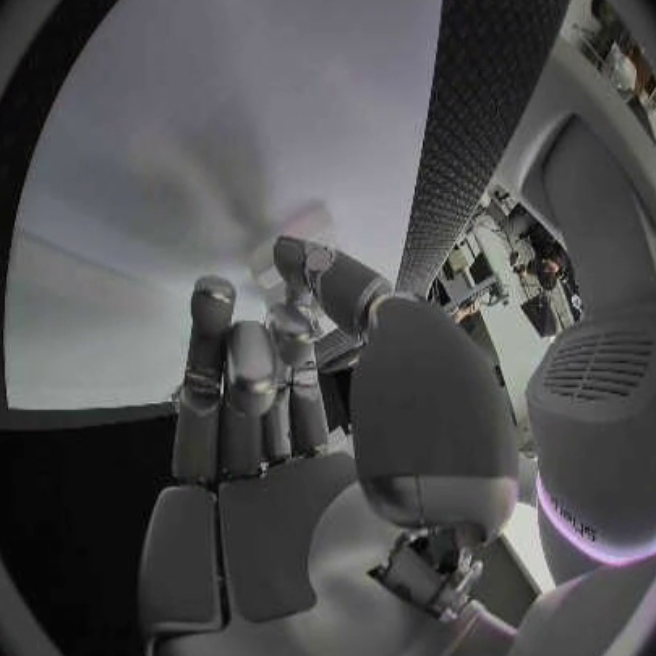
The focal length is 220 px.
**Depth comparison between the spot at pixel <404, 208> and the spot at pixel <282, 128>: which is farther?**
the spot at pixel <404, 208>

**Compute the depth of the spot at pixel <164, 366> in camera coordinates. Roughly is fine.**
19 centimetres

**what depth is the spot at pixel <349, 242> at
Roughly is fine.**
16 centimetres

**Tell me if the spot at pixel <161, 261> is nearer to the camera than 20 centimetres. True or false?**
true

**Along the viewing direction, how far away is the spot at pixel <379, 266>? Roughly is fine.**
23 centimetres

